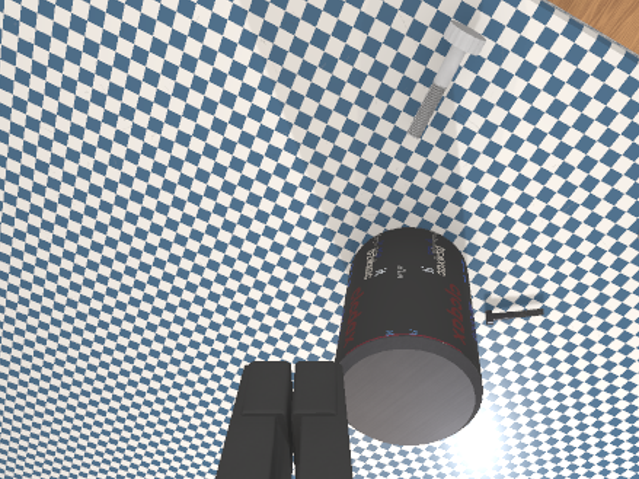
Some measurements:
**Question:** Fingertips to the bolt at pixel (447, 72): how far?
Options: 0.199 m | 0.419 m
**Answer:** 0.199 m

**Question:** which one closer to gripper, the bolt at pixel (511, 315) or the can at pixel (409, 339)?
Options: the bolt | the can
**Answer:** the can

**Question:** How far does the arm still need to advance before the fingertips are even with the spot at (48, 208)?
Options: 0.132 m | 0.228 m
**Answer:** 0.228 m

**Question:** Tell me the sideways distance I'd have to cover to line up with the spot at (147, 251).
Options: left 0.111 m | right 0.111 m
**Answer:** left 0.111 m

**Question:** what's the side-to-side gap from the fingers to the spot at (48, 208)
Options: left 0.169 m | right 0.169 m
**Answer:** left 0.169 m

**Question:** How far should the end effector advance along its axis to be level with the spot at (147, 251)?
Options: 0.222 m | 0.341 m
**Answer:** 0.222 m

